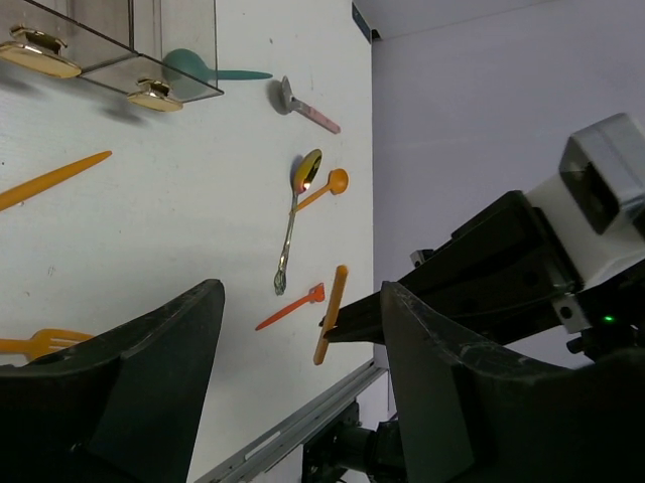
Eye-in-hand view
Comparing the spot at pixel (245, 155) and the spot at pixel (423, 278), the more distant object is the spot at pixel (245, 155).
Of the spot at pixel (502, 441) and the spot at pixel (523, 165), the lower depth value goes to the spot at pixel (502, 441).
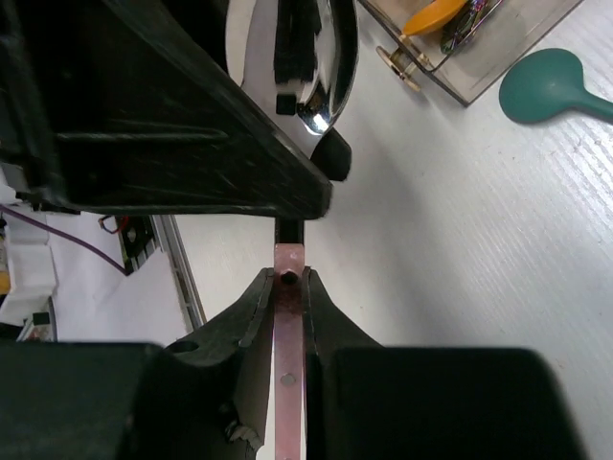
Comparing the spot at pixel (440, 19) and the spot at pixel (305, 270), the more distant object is the spot at pixel (440, 19).
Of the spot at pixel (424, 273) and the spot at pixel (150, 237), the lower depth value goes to the spot at pixel (424, 273).
